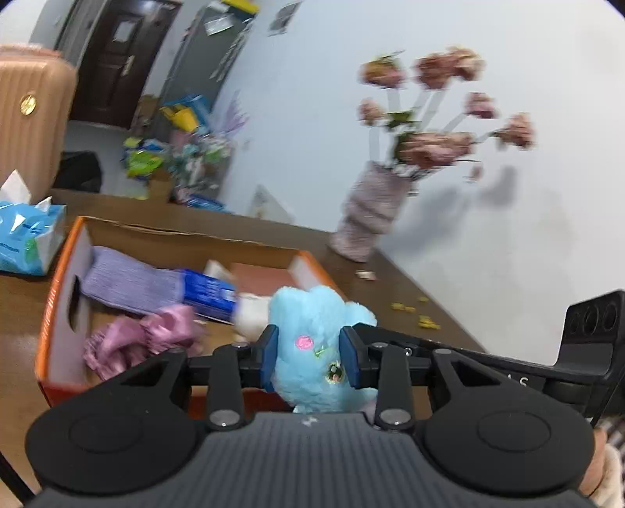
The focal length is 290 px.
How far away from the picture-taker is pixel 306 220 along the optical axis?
4.083ft

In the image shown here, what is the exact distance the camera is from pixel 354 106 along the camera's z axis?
3.479 feet

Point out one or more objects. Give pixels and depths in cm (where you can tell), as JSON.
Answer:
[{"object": "blue plush toy", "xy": [309, 344], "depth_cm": 14.7}, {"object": "crumpled pink satin cloth", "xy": [149, 340], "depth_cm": 22.3}, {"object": "blue tissue pack", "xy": [27, 238]}, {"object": "blue packet", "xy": [209, 295], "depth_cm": 32.5}, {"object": "orange box", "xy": [59, 281]}]

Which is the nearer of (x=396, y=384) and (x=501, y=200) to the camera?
(x=396, y=384)

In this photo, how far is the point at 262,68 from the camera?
5.825 ft

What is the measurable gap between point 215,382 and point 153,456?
1.35 inches

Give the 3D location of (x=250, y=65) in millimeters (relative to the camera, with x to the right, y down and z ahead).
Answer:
(-496, -1593, 1953)

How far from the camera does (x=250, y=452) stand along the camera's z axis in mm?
47

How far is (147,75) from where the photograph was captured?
3083mm

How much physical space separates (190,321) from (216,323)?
0.080 meters

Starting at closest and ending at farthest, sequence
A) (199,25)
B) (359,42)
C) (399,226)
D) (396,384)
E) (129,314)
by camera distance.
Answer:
(396,384), (129,314), (399,226), (359,42), (199,25)

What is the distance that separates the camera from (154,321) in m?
0.237

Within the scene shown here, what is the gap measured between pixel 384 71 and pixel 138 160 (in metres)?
2.519

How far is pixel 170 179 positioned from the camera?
193.1 centimetres

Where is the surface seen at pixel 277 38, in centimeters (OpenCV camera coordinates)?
(-25.1, -162.5, 167.0)

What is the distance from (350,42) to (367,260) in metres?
1.087

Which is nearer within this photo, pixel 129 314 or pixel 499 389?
pixel 499 389

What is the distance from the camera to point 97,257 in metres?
0.265
